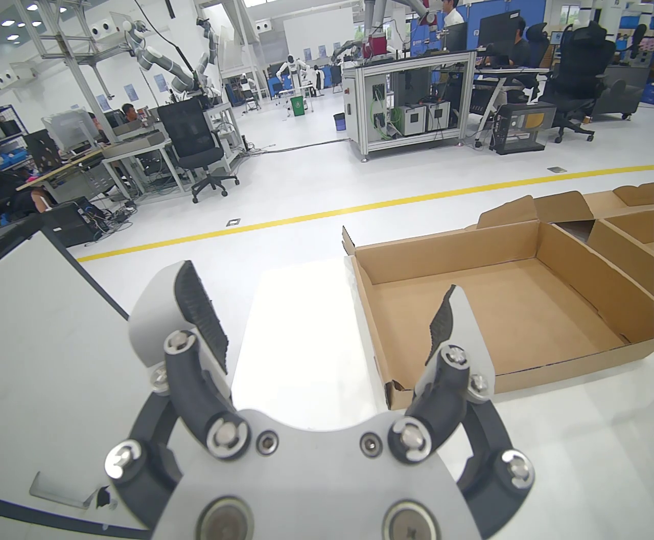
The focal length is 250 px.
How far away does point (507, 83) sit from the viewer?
97.23 inches

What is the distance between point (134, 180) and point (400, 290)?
4.296 m

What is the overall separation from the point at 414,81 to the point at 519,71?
1155 millimetres

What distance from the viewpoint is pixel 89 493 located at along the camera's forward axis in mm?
367

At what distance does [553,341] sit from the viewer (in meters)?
0.289

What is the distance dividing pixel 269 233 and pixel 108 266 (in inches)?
59.49

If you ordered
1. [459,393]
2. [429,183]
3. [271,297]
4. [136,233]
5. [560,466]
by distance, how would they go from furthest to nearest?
[136,233], [429,183], [271,297], [560,466], [459,393]

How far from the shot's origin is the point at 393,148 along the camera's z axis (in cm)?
311.2

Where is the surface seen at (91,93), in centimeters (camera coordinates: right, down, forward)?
(-304.7, -241.5, 297.4)

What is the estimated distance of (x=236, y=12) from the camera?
4451mm

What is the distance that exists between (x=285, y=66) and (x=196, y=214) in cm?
551.4

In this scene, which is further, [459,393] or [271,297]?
[271,297]

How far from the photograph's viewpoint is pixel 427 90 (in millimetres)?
3092

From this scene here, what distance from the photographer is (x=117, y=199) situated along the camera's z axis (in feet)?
11.462

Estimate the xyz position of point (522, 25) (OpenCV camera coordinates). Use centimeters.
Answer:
(205.8, -248.6, 212.3)

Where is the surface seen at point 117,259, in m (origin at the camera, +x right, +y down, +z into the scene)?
(-1.876, -0.133, 2.201)

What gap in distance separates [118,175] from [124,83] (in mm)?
2274

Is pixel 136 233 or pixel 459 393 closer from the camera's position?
pixel 459 393

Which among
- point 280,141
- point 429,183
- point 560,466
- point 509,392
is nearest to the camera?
point 560,466

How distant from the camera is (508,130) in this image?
2.490m

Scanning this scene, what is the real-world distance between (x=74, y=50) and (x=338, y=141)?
410.6cm

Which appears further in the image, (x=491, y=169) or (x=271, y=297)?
(x=491, y=169)

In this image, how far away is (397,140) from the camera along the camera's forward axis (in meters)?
2.867
